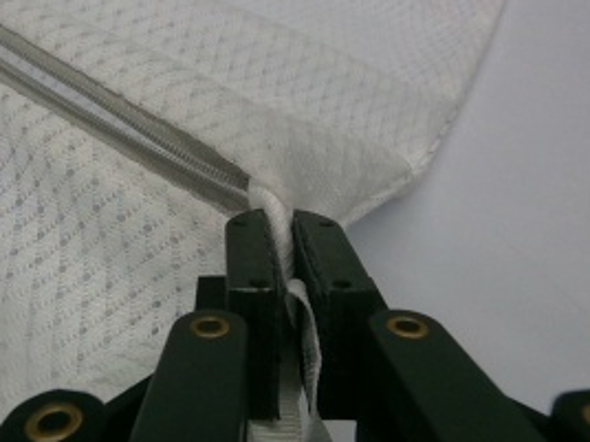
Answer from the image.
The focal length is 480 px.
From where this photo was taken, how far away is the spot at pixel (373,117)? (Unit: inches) 8.1 inches.
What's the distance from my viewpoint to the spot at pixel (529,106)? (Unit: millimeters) 236 millimeters.
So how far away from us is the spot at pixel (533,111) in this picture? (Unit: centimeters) 23.4 centimeters.
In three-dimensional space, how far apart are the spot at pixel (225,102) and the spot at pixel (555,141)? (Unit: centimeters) 15.3 centimeters.
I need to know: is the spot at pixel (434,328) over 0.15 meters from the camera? No.
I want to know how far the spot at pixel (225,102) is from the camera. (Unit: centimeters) 16.0 centimeters.
